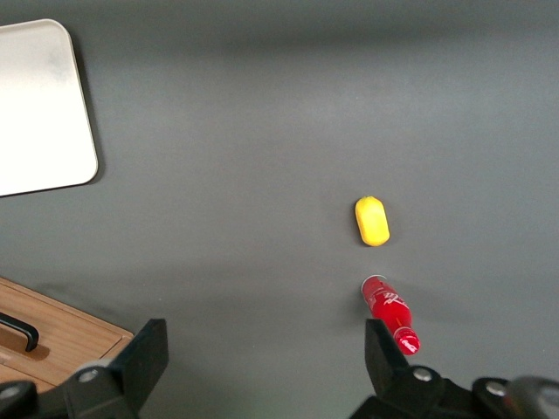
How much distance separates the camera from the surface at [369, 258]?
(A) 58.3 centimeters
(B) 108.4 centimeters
(A) 58.3 centimeters
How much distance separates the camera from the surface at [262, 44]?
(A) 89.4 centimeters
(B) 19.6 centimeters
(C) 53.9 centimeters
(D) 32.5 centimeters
(C) 53.9 centimeters
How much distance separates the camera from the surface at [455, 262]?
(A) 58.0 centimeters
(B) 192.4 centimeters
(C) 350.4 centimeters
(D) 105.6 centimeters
(A) 58.0 centimeters
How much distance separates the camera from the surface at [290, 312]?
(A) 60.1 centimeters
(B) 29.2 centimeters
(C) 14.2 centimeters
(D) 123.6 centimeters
(A) 60.1 centimeters
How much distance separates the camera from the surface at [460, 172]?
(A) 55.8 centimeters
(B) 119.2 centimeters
(A) 55.8 centimeters
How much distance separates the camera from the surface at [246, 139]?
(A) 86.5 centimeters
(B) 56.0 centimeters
(B) 56.0 centimeters
